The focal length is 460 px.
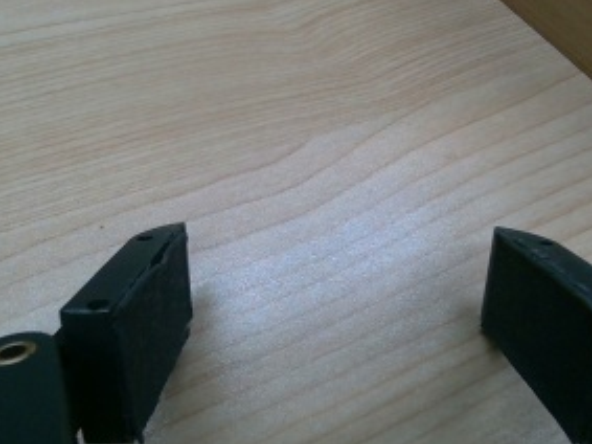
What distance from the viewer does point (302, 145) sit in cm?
13.3

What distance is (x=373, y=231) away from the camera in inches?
4.69

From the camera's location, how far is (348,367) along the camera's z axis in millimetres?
102

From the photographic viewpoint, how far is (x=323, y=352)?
0.103m

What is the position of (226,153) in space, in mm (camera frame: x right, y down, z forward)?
(-20, -20, 131)

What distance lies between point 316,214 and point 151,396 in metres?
0.064

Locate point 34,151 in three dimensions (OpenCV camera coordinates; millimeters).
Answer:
(-76, -20, 131)

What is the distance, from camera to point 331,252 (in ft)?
0.380

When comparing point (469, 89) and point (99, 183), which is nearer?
point (99, 183)

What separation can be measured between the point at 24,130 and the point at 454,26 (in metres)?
0.146

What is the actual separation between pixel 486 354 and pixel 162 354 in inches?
2.82

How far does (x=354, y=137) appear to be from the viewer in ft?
0.443

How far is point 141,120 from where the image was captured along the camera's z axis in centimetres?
13.7

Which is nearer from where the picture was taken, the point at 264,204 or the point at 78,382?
the point at 78,382

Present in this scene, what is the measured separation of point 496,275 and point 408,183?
0.046 meters

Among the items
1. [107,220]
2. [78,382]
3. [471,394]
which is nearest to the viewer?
[78,382]

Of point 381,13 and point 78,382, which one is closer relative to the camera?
point 78,382

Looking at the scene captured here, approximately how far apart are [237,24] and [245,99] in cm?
3.6

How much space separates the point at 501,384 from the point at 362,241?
45 millimetres

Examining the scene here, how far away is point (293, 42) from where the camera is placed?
0.156 meters

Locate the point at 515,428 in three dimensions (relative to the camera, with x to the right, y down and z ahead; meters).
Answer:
(0.047, 0.044, 0.095)

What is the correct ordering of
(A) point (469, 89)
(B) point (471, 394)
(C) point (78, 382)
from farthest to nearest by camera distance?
(A) point (469, 89)
(B) point (471, 394)
(C) point (78, 382)

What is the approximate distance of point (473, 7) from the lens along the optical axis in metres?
0.166
